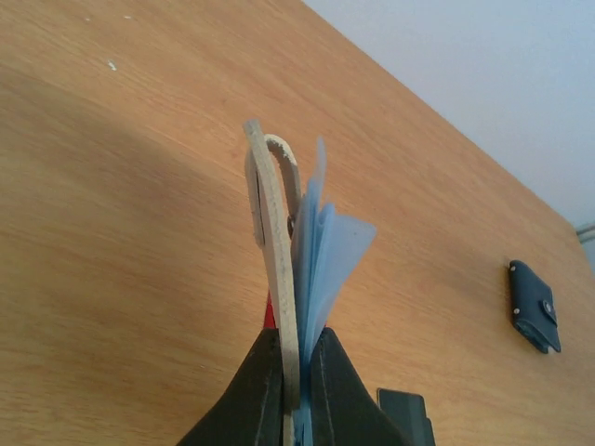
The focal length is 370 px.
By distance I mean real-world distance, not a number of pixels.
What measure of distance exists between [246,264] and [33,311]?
12.7cm

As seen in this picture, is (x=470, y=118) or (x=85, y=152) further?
(x=470, y=118)

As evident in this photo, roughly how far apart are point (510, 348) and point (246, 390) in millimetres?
464

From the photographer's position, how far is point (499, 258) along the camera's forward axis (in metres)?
0.513

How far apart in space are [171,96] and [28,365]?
209 mm

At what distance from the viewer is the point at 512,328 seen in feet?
1.473

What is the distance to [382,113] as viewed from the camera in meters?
0.496

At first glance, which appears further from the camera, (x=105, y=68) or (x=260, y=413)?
(x=105, y=68)

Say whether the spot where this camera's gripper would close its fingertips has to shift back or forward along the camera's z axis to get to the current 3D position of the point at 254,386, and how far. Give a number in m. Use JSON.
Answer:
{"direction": "back", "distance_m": 0.033}

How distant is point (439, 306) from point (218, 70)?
322 mm

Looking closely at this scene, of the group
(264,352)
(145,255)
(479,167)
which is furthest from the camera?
(479,167)

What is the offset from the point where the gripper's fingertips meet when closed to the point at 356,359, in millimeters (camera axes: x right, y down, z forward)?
(48, 75, 188)

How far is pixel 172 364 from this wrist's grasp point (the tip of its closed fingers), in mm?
138

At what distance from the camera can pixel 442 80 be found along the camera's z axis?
1.887ft

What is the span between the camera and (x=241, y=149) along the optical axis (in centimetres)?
31.0

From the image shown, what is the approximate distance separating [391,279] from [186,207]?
20.6cm

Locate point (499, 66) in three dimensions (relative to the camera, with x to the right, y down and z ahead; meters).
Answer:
(0.311, -0.233, 0.546)

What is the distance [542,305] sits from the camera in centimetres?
47.5

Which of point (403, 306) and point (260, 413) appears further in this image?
point (403, 306)

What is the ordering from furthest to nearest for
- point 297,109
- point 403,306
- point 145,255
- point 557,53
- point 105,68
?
point 557,53, point 297,109, point 403,306, point 105,68, point 145,255

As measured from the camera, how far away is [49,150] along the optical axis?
216mm

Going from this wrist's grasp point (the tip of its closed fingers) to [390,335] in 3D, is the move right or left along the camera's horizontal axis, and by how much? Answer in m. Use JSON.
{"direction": "right", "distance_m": 0.083}

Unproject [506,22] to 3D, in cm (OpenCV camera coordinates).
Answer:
(29.1, -27.2, 49.5)

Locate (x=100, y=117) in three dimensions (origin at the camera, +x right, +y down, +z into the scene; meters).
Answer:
(-0.132, -0.070, 0.245)

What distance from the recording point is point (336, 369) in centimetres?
6.8

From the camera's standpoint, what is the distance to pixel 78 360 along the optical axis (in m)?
0.180

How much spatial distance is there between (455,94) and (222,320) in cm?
54.6
